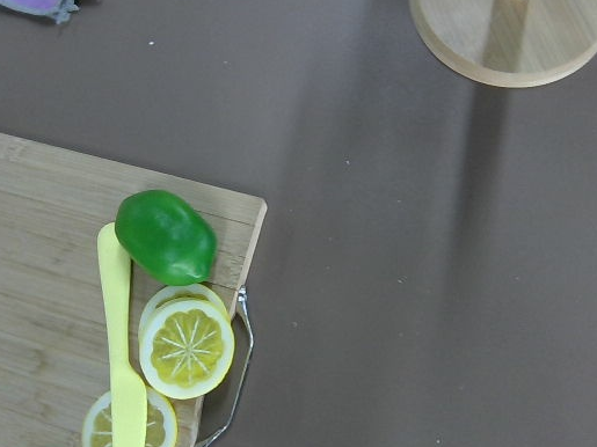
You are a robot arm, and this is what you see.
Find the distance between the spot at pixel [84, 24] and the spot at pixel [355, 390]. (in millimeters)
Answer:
My estimate is 348 mm.
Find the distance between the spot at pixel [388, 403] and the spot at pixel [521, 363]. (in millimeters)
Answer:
My estimate is 88 mm.
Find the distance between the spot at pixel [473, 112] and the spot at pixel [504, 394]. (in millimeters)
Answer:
My estimate is 194 mm.
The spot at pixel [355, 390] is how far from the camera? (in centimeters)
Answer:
Estimated at 34.6 cm.
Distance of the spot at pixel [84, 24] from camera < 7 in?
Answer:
Nope
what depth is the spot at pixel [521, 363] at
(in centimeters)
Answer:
About 34.2 cm from the camera.
